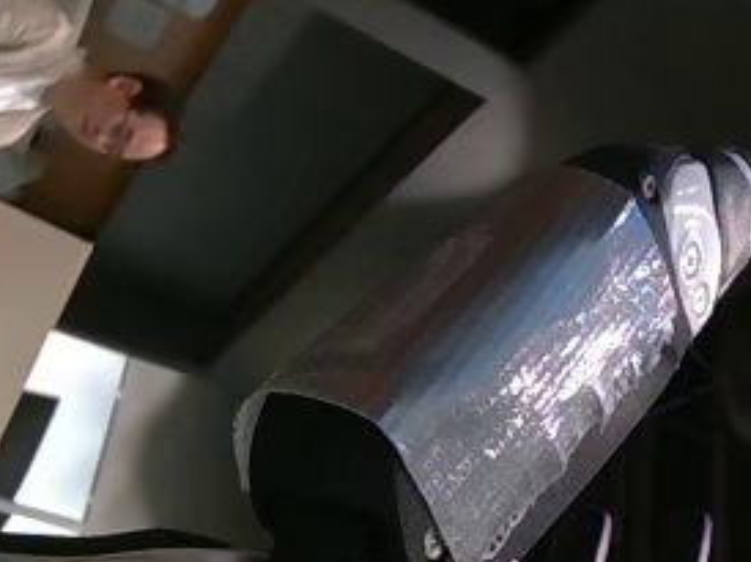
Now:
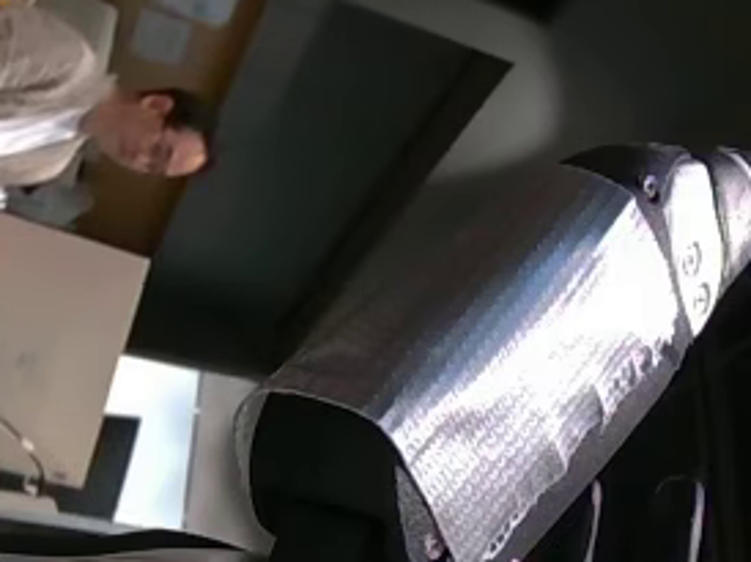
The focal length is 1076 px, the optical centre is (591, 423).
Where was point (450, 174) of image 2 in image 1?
[408, 197]
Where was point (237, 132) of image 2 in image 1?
[200, 126]
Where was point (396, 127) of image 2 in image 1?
[361, 145]
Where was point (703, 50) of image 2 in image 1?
[671, 116]
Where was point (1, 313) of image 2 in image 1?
out of view
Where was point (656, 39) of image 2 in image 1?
[627, 98]
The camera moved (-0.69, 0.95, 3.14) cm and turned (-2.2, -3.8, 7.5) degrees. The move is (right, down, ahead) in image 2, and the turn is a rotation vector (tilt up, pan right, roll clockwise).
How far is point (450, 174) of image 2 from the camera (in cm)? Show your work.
Match in image 1: (408, 197)
Lens distortion: small
Corrected for the turn = (408, 197) rotated by (2.2, 3.8, -7.5) degrees = (449, 177)
Disparity in y = 177 − 174 = 3 px, too small to triangulate
Estimated depth ≈ 457.5 cm
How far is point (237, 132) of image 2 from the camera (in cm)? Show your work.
Match in image 1: (200, 126)
Lens distortion: small
Corrected for the turn = (200, 126) rotated by (2.2, 3.8, -7.5) degrees = (238, 137)
Disparity in y = 137 − 132 = 5 px, too small to triangulate
Estimated depth ≈ 459.0 cm
